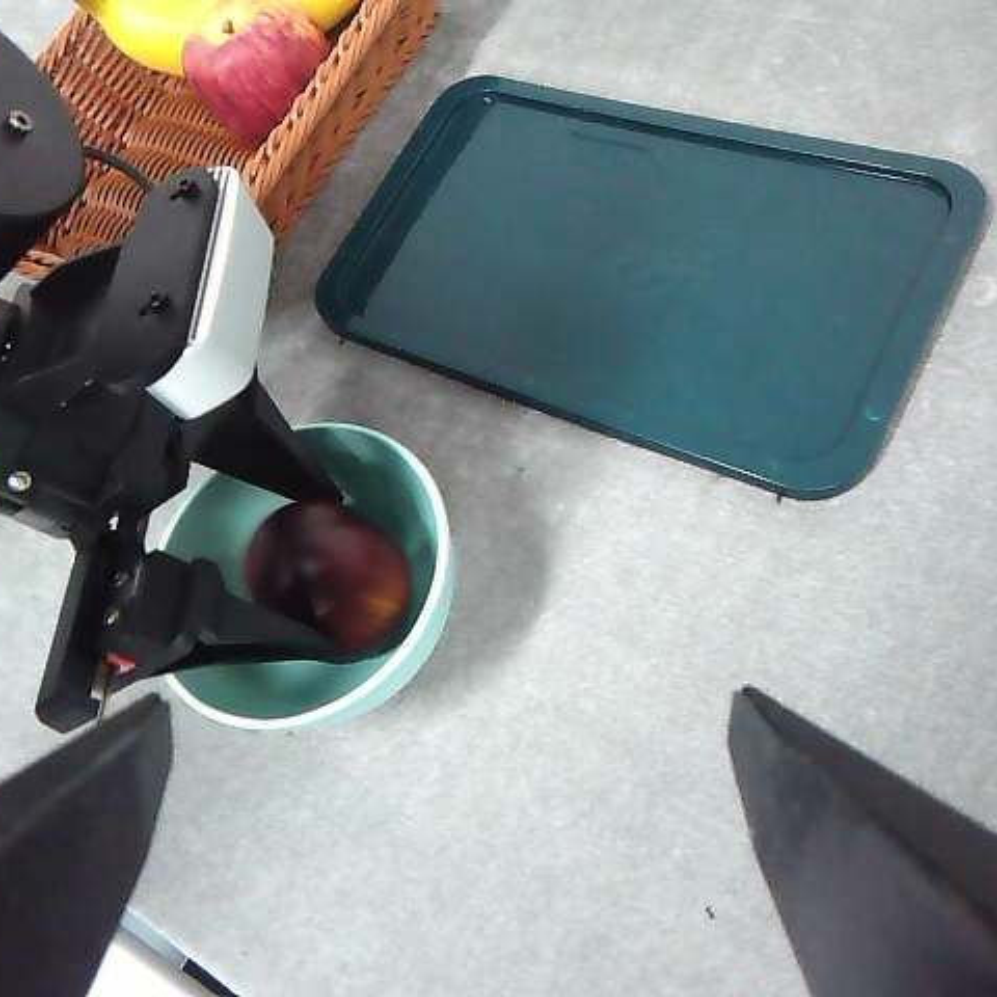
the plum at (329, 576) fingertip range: 211 mm
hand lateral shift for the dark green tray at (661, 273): right: 92 mm
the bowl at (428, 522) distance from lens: 340 mm
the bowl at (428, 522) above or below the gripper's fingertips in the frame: above
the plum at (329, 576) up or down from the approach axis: down
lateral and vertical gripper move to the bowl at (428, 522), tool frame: left: 8 mm; down: 60 mm
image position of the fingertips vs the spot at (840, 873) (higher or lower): higher
